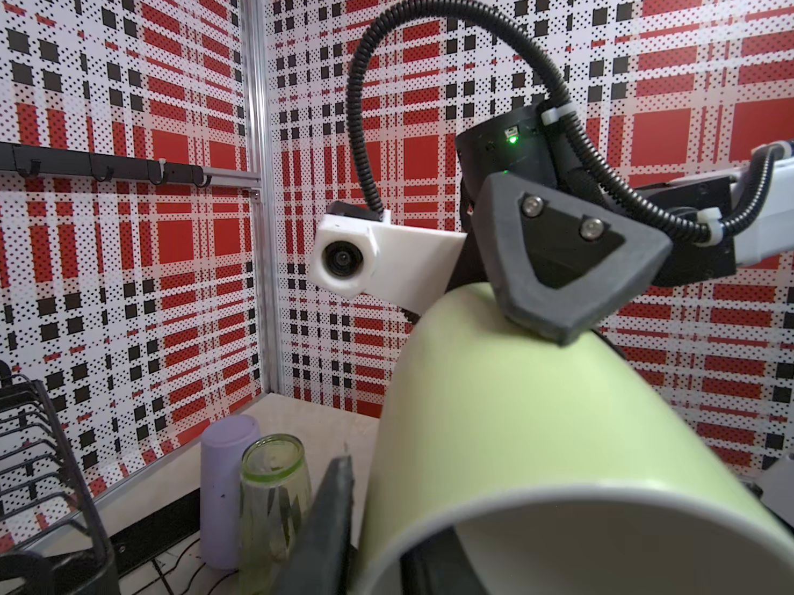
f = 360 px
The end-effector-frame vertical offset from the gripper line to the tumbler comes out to 0.28m down.
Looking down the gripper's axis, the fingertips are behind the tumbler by 0.19m.
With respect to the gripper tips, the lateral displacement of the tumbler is 0.16m left.
